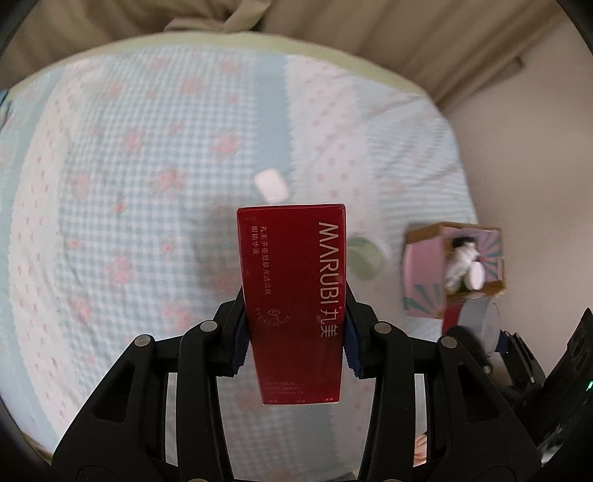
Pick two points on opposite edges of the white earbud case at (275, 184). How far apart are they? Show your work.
Real span ≈ 4.5 cm
Edges: (259, 193), (285, 180)
Span in pixels = √((285 - 259)² + (193 - 180)²) = 29 px
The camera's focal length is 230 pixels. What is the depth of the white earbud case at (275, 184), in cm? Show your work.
Depth = focal length × real span / span in pixels = 230 × 4.5 / 29 = 35.7 cm
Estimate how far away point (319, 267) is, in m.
0.09
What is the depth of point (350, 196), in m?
0.39
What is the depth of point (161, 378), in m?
0.06
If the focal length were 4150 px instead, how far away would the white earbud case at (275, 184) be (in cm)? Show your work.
Depth = focal length × real span / span in pixels = 4150 × 4.5 / 29 = 644.0 cm
